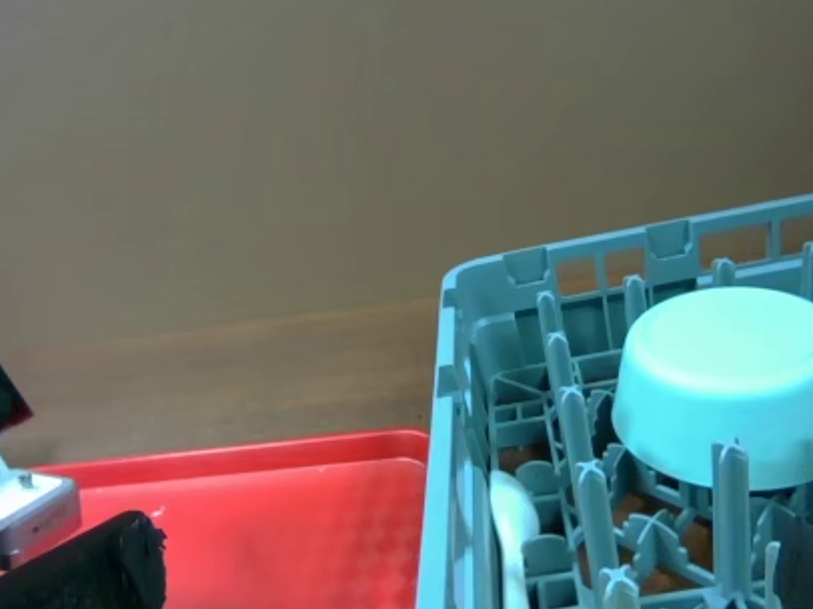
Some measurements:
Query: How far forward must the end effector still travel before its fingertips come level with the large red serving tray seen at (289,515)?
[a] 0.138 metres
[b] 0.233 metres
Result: [b]
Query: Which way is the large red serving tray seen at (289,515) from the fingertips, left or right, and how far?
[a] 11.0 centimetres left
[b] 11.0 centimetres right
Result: [a]
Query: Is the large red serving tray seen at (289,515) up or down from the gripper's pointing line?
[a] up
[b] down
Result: [b]
